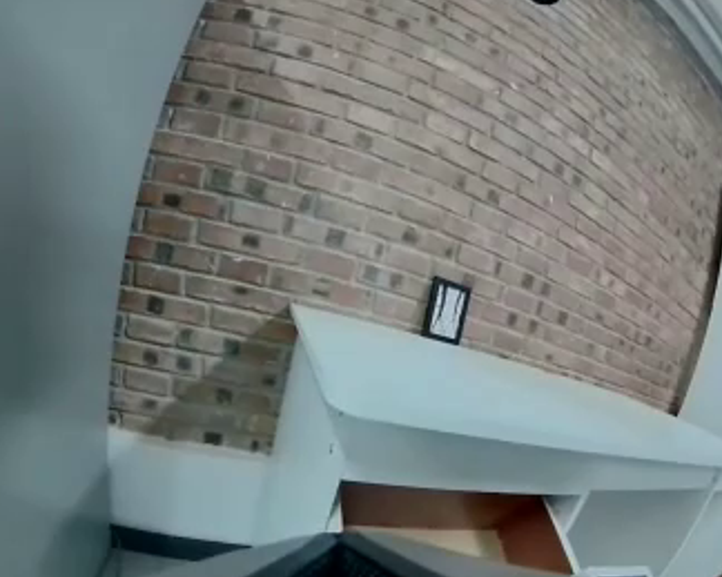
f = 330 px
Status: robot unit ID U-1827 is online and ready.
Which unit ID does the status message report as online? The status message reports unit ID U-1827 as online.
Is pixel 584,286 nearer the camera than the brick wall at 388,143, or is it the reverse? The brick wall at 388,143, I think.
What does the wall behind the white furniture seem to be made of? The wall seems to be made of brick.
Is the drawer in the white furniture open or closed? It is open
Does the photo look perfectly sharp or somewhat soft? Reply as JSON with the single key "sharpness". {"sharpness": "somewhat soft"}
